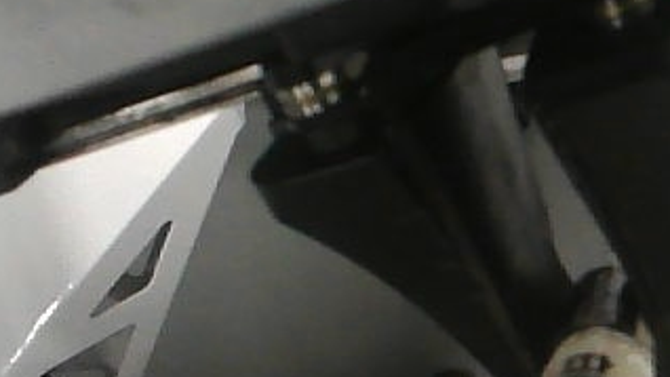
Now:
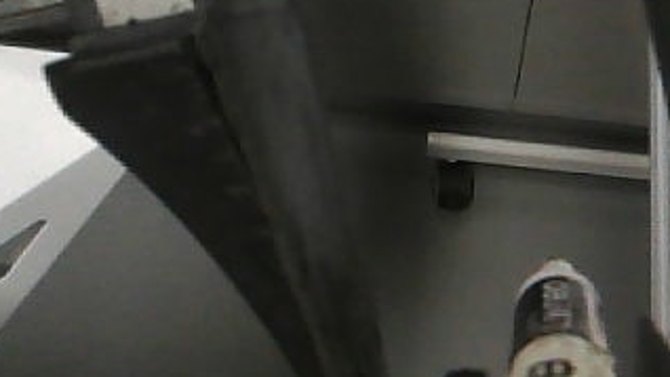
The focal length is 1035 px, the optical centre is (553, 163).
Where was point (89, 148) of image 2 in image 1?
[191, 144]
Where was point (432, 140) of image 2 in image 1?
hidden
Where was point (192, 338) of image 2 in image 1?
[316, 316]
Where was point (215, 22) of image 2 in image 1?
moved
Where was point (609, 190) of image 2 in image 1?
hidden
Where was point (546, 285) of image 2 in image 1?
moved
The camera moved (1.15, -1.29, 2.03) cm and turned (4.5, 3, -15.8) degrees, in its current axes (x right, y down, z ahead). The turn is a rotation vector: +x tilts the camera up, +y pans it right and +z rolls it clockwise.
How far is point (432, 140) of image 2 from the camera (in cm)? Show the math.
Match in image 1: hidden, so can't triangulate
Estimated depth ≈ 129.6 cm
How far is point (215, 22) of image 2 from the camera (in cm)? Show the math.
Match in image 1: it moved, so can't triangulate
Estimated depth ≈ 14.5 cm
